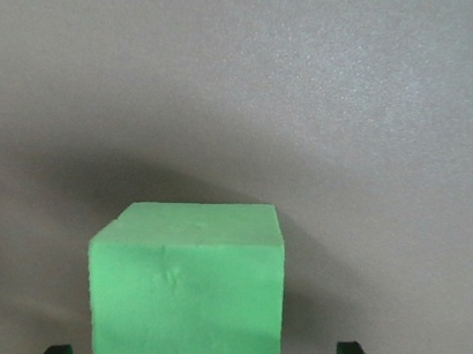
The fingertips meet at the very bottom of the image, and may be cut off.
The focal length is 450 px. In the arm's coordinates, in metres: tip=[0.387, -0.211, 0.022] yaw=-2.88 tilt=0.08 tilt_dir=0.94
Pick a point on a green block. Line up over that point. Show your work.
Green block: pixel (186, 314)
Where the gripper would land: (206, 348)
Offset right in the image ≈ -0.001 m
Offset up in the image ≈ 0.029 m
Image right, in the arm's axes = (cos(yaw), sin(yaw)) = (cos(-2.88), sin(-2.88)) = (-0.966, -0.259)
Image up, in the arm's axes = (-sin(yaw), cos(yaw)) = (0.259, -0.966)
Move = offset right × image right + offset up × image up = -0.001 × (-0.966, -0.259) + 0.029 × (0.259, -0.966) = (0.008, -0.028) m
Target = tip + move = (0.387, -0.211) + (0.008, -0.028) = (0.395, -0.239) m
Distance to move = √(0.008² + (-0.028)²) = 0.029 m
Already lined up (within 0.02 m)? 0.029 ≥ 0.02, so no
